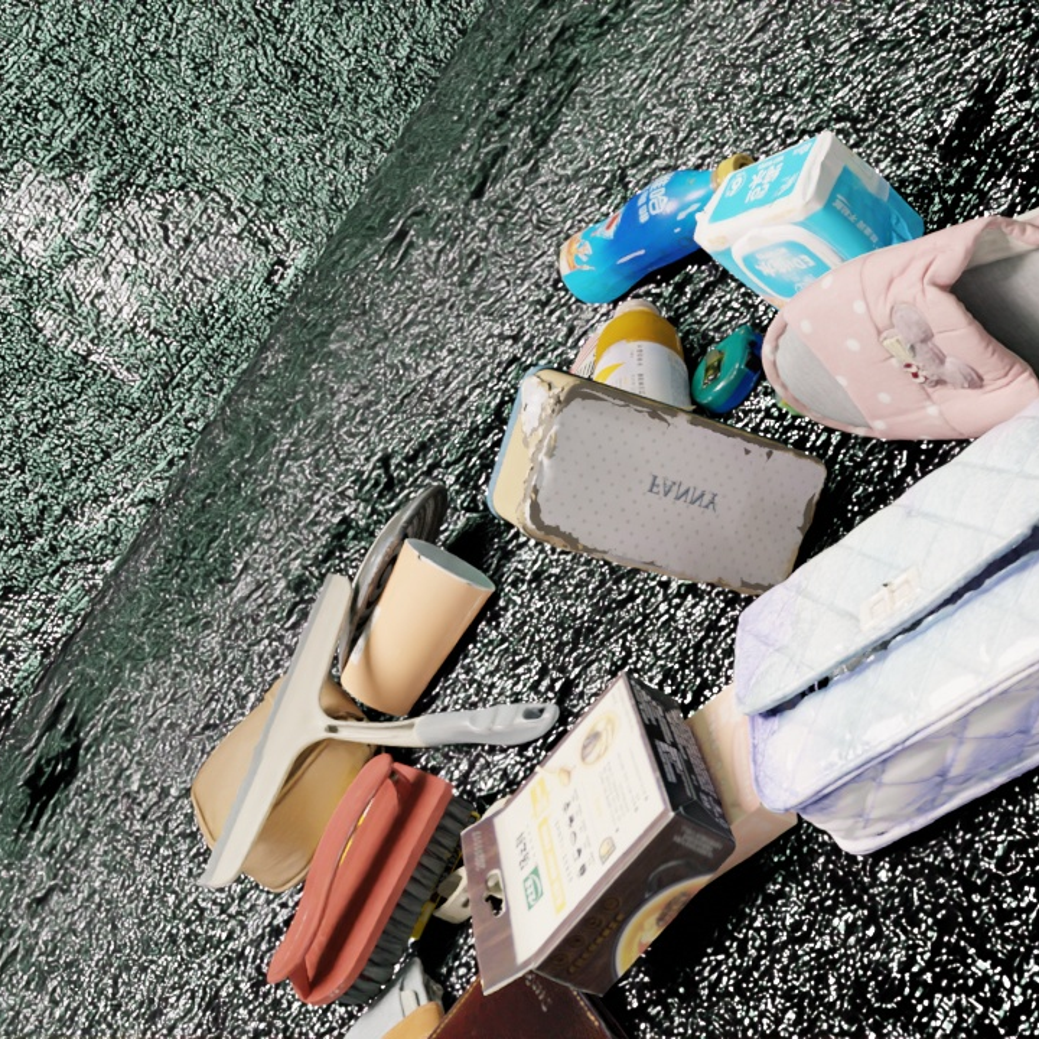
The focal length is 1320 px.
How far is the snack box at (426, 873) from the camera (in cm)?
88.9
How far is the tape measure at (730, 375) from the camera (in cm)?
89.1
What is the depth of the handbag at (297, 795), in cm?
102.2
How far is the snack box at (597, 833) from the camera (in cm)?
63.3
